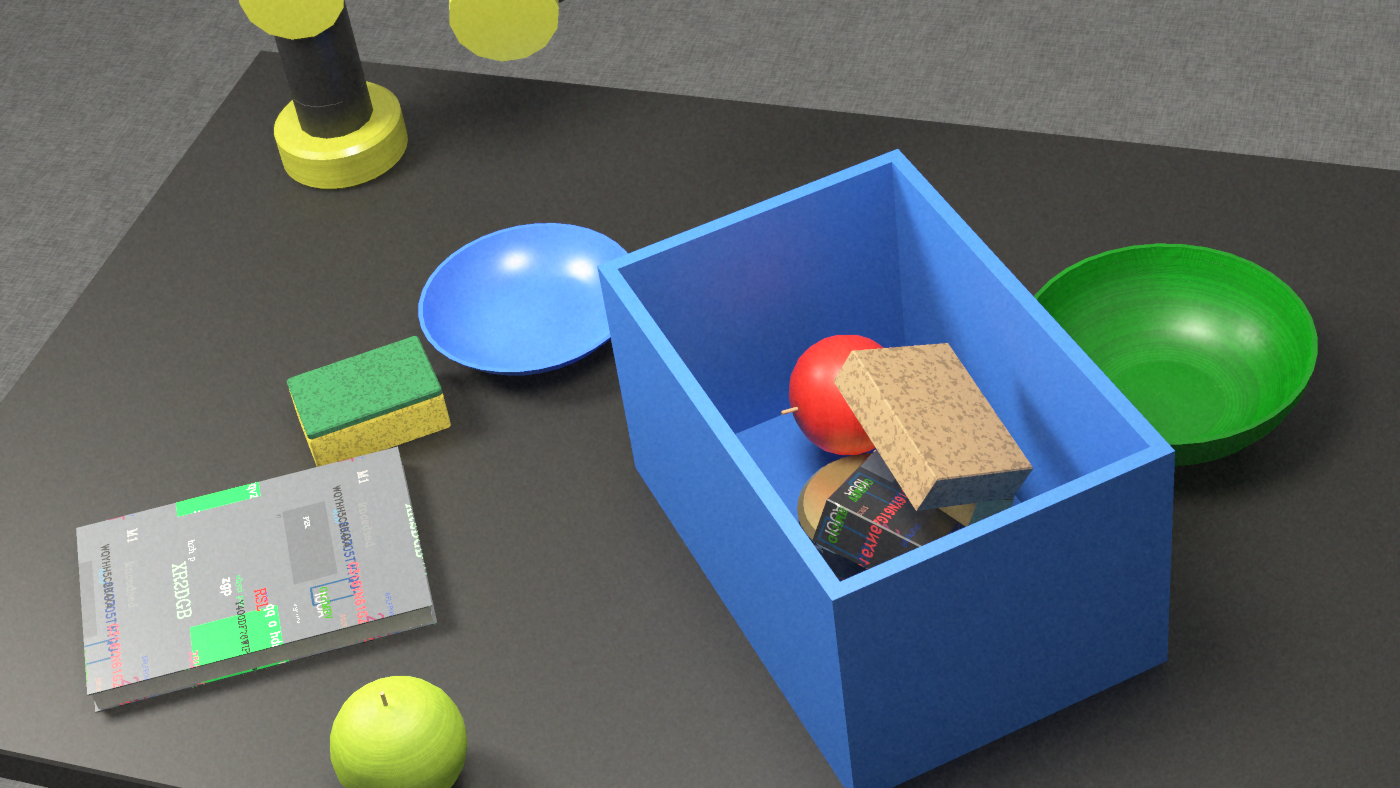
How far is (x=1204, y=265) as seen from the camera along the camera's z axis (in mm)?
1498

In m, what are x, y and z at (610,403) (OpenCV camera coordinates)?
(-0.059, 0.006, 1.536)

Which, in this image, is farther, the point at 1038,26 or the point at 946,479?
the point at 1038,26

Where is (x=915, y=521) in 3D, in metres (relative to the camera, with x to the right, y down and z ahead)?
(0.121, 0.071, 1.313)

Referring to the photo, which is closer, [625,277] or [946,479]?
[946,479]

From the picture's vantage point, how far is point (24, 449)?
5.147ft

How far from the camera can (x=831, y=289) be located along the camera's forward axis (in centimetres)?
145.6

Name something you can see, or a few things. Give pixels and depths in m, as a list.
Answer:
- sponge (369, 402): 1.510 m
- bowl (520, 299): 1.615 m

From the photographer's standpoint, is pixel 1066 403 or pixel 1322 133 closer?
pixel 1066 403

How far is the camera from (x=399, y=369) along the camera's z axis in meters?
1.53

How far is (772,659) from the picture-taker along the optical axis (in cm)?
133.8

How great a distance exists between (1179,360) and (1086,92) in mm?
1720

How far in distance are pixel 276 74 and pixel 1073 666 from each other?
873 millimetres

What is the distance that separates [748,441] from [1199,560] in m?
0.29

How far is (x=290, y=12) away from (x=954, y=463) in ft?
2.07

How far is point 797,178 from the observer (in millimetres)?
1682

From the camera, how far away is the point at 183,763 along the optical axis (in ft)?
4.46

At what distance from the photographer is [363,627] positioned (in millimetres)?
1404
